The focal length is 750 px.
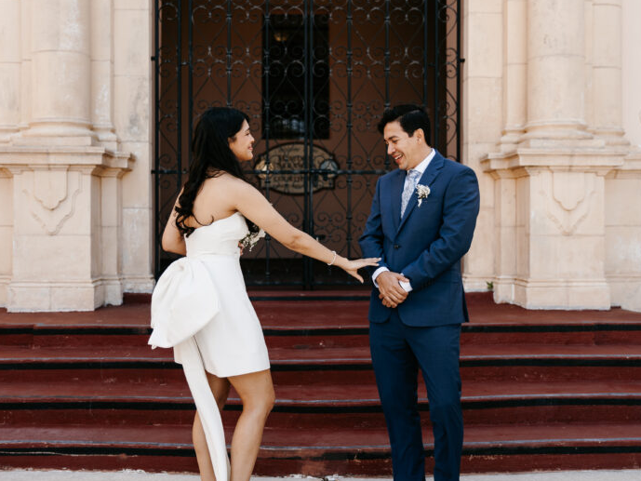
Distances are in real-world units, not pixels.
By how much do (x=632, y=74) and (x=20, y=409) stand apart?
661 centimetres

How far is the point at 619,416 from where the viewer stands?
516 centimetres

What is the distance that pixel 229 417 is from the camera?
16.6 ft

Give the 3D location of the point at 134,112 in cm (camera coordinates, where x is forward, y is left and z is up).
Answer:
(766, 192, 132)

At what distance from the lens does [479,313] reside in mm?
6755

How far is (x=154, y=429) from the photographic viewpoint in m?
4.92

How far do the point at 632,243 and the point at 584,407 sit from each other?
115 inches

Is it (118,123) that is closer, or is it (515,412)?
(515,412)

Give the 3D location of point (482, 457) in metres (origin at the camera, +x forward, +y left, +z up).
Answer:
(4.62, -0.99, -1.33)

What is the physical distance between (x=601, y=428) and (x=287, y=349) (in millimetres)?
2337

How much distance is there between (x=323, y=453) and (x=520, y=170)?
3.87 meters

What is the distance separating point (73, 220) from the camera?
685cm

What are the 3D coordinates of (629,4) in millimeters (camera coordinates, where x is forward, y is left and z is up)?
(7817, -3190, 2443)

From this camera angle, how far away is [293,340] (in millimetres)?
6014

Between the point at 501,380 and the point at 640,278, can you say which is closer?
the point at 501,380

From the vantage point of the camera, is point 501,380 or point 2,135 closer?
point 501,380

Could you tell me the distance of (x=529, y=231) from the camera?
711 cm

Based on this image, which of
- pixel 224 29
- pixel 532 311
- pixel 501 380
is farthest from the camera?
pixel 224 29

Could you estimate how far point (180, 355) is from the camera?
357 cm

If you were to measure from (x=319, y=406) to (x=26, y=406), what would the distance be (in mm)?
1988

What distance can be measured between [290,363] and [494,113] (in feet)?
12.8

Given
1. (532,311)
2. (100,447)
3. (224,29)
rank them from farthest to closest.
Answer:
(224,29), (532,311), (100,447)

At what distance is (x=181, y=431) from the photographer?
489cm
